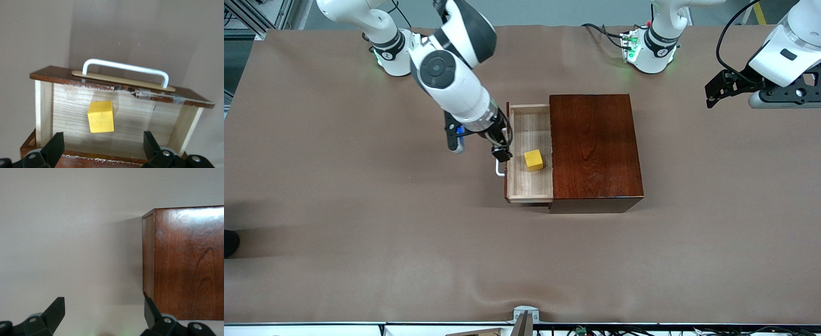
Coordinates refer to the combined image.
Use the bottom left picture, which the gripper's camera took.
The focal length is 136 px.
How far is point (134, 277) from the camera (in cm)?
62.9
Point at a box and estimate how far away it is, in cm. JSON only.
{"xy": [189, 262], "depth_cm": 39.1}
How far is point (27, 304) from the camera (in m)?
0.68
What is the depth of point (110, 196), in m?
0.58
